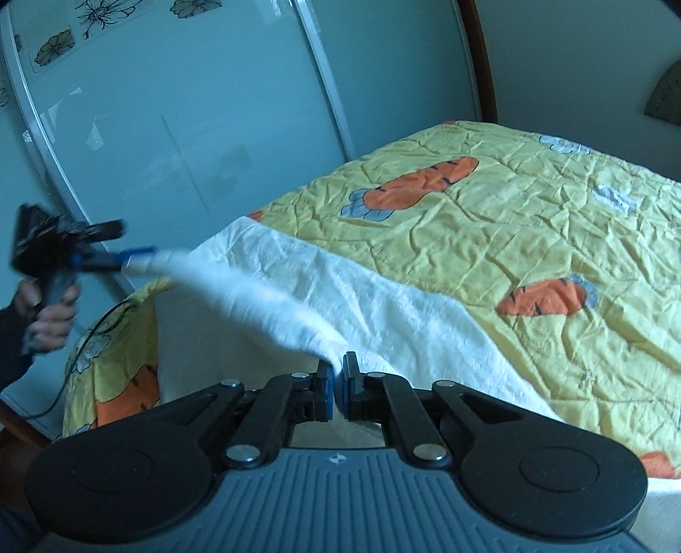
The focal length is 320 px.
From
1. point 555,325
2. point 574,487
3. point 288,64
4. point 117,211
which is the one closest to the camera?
point 574,487

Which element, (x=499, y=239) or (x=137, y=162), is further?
(x=137, y=162)

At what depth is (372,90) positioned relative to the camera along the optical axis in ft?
2.80

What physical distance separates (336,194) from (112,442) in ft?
1.45

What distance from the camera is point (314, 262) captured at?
0.31m

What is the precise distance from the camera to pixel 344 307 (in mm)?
259

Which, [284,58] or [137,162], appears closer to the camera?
[137,162]

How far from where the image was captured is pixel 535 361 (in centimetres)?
18.8

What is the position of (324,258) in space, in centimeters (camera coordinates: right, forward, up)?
(-1.3, 30.7, 2.7)

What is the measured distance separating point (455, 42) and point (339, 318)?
51.83 inches

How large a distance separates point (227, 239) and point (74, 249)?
0.635 ft

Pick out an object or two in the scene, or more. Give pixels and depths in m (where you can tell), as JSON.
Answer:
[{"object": "pale green sliding wardrobe door", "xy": [191, 127], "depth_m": 0.630}, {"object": "white towel", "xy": [383, 306], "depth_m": 0.251}, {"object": "wrinkled yellow quilt", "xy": [489, 238], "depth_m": 0.297}, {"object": "thin black cable", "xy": [83, 345]}, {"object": "bed", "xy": [531, 221], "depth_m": 0.300}]

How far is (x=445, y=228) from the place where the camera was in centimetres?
32.9

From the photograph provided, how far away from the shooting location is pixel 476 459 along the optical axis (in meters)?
0.05

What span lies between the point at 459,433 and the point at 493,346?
0.15 meters

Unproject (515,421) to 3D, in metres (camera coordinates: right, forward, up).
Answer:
(0.042, 0.063, -0.032)

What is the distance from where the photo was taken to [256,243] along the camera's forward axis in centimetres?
35.6

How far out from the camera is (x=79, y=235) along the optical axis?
0.24 m
